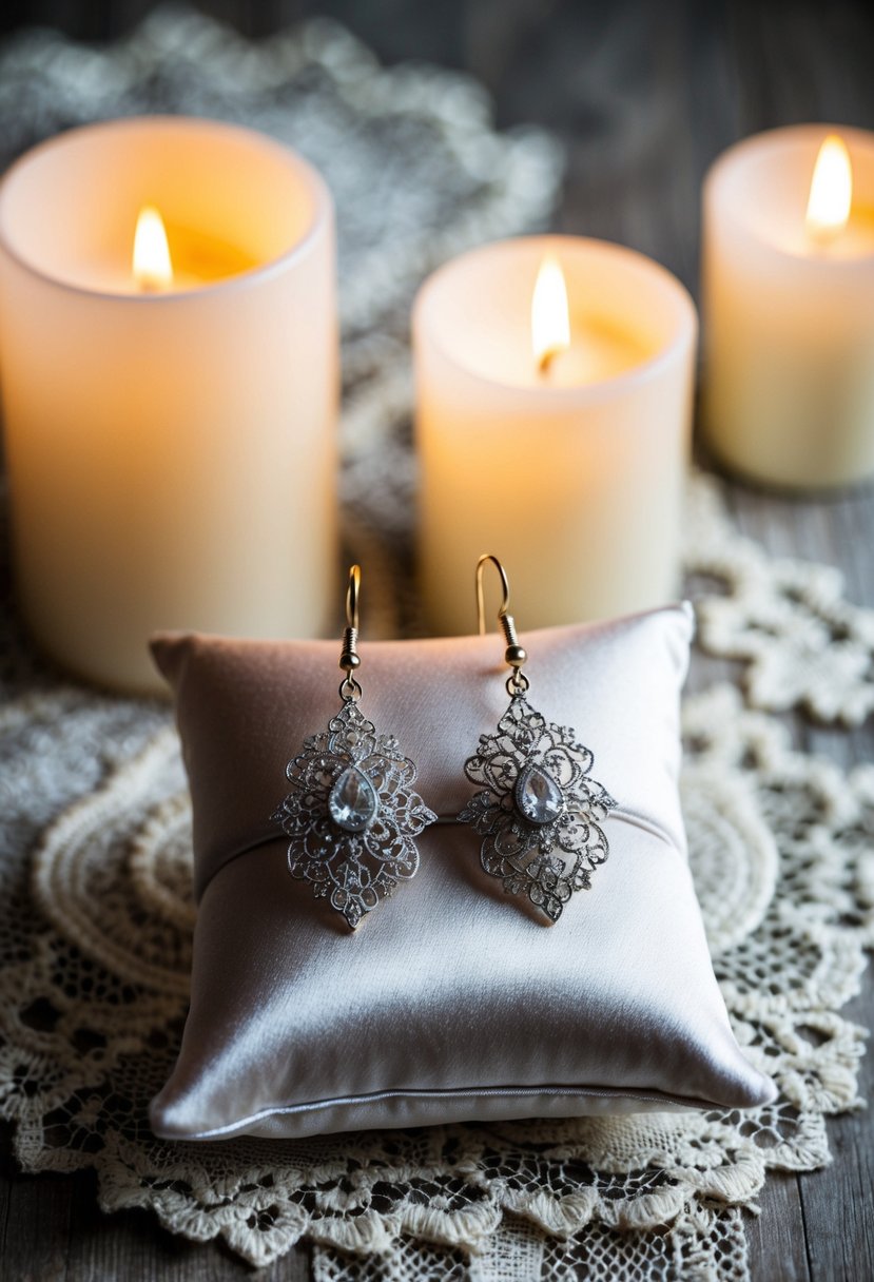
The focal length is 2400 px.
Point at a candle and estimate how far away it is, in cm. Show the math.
Position in the image: (551, 428)
Edge pixels: (547, 624), (555, 236)
Size in the image = √((555 − 547)² + (624 − 236)²) = 388 px
True size ≈ 6.8 cm
Depth = focal length × true size ÷ size in the image = 2400 × 6.8 ÷ 388 = 42.1 cm
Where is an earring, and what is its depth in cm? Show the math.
Position in the image: (533, 791)
Edge pixels: (487, 552), (557, 919)
Size in the image = √((557 − 487)² + (919 − 552)²) = 374 px
True size ≈ 5.4 cm
Depth = focal length × true size ÷ size in the image = 2400 × 5.4 ÷ 374 = 34.7 cm
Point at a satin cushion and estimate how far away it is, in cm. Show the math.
Position in the image: (447, 925)
Edge pixels: (196, 878), (703, 935)
Size in the image = √((703 − 196)² + (935 − 878)²) = 510 px
True size ≈ 7.4 cm
Depth = focal length × true size ÷ size in the image = 2400 × 7.4 ÷ 510 = 34.8 cm
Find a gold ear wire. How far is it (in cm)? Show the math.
Position in the image: (505, 622)
Edge pixels: (483, 552), (522, 693)
Size in the image = √((522 − 483)² + (693 − 552)²) = 146 px
True size ≈ 2.2 cm
Depth = focal length × true size ÷ size in the image = 2400 × 2.2 ÷ 146 = 36.2 cm
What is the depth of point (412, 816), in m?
0.347
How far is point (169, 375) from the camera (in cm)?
39.3
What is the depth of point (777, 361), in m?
0.458
